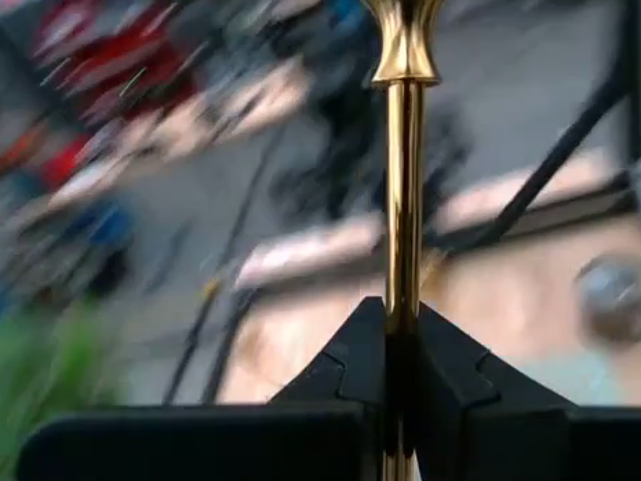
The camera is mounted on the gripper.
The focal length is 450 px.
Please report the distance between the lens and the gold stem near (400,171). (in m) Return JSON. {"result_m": 0.09}
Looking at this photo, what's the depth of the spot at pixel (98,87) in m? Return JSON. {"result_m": 3.18}
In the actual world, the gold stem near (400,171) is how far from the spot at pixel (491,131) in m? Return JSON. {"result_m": 2.80}
